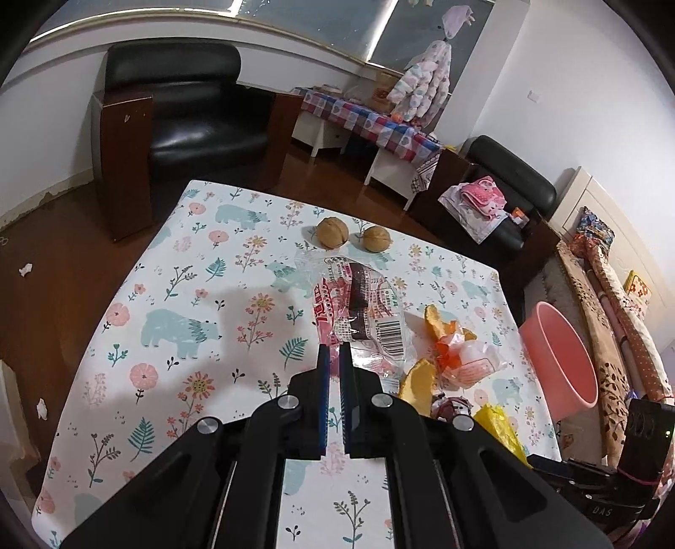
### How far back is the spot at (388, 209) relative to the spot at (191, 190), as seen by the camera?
136.2 cm

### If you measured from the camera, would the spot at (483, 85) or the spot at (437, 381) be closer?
the spot at (437, 381)

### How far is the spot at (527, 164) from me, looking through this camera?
145.9 cm

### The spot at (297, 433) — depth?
6.8 cm

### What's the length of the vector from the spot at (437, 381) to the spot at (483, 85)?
228.1 cm

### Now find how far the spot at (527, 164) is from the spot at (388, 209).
125.1 cm

